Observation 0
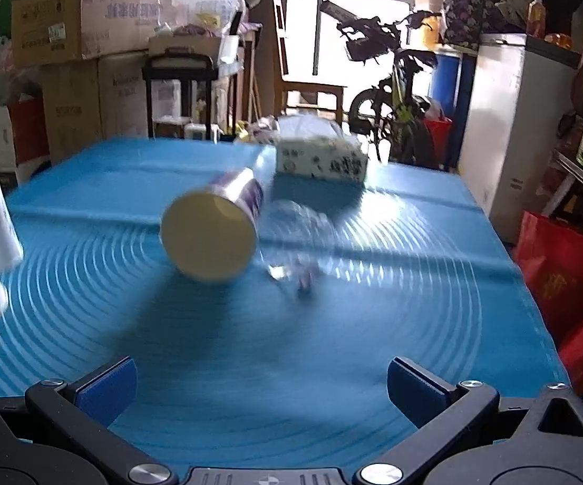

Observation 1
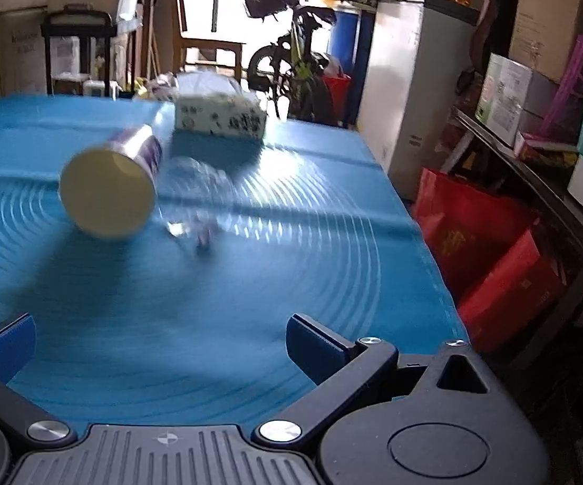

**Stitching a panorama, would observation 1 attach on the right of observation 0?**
yes

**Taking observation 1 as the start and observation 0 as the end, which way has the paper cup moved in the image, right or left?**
right

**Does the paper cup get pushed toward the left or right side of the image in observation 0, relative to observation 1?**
right

